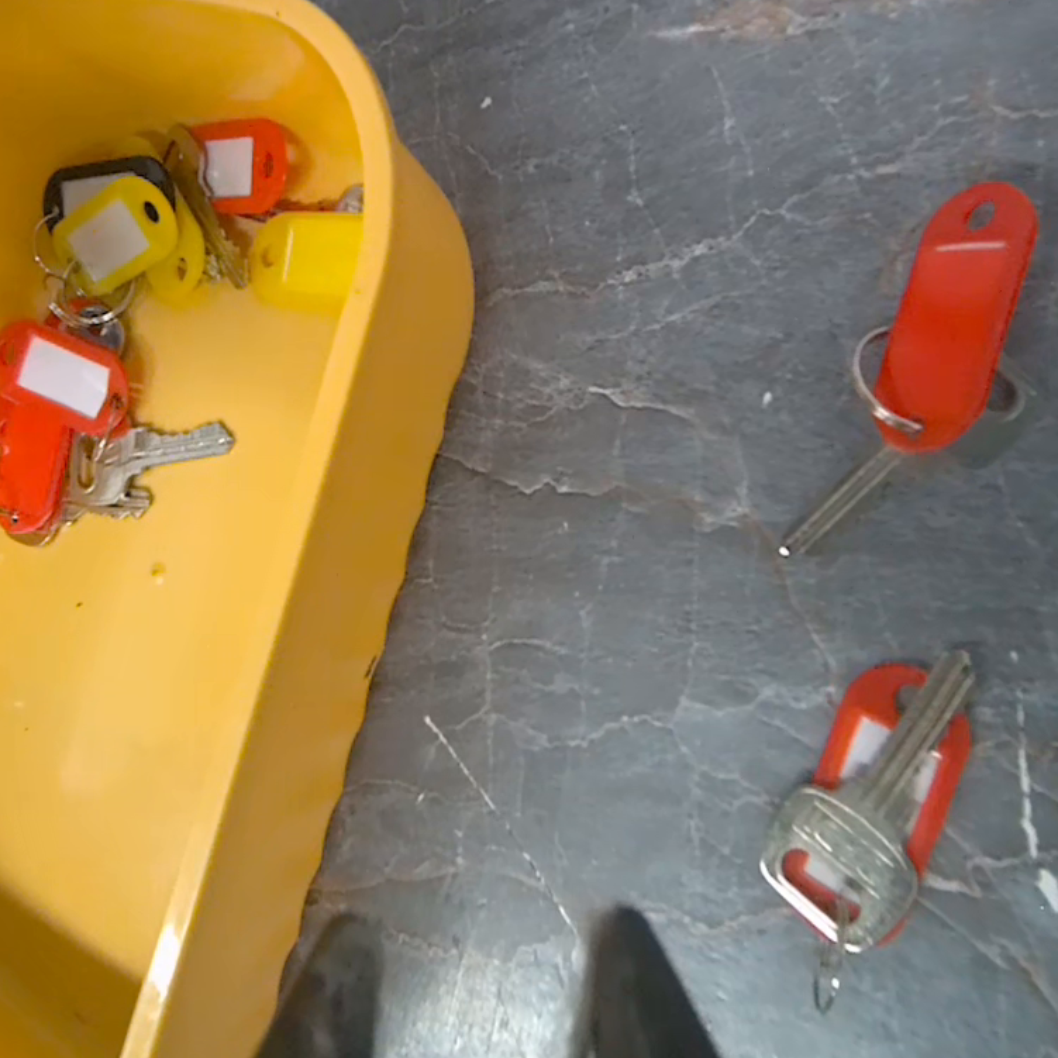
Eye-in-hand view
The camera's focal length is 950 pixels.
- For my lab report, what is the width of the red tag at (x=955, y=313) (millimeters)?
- Close to 19 millimeters.
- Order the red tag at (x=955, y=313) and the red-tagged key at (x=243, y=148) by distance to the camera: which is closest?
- That would be the red tag.
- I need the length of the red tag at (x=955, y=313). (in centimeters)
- 5.0 centimeters end to end.
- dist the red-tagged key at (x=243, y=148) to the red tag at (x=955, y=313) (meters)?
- Roughly 0.171 meters in a straight line.
